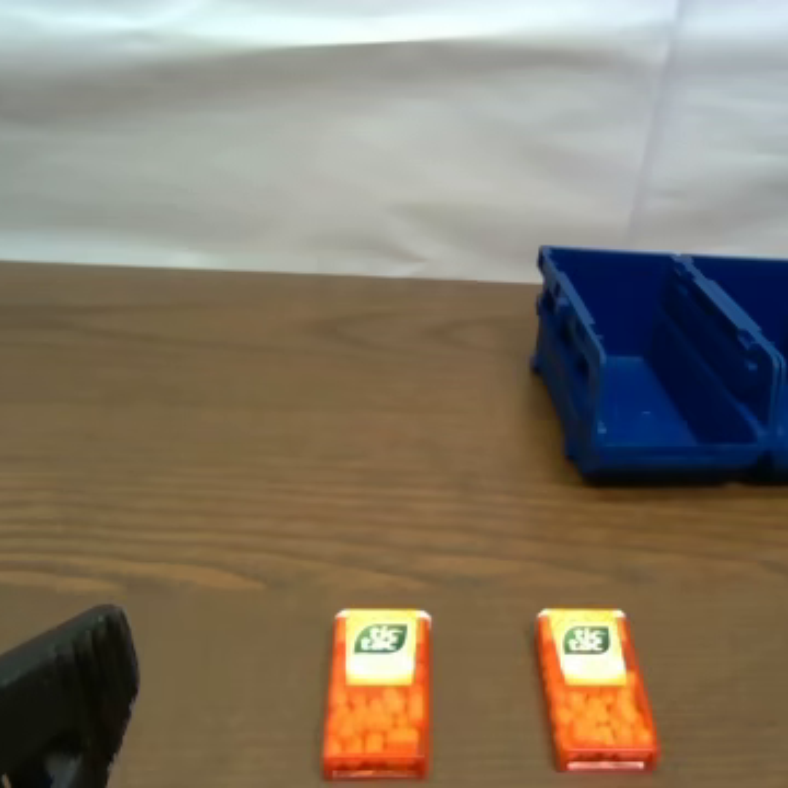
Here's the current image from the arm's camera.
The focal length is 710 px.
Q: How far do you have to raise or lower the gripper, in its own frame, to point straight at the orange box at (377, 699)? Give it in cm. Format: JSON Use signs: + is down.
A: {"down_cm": 14.1}
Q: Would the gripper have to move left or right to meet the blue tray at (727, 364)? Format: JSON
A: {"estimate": "right"}
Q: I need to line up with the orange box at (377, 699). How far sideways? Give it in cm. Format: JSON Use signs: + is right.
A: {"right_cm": -3.8}
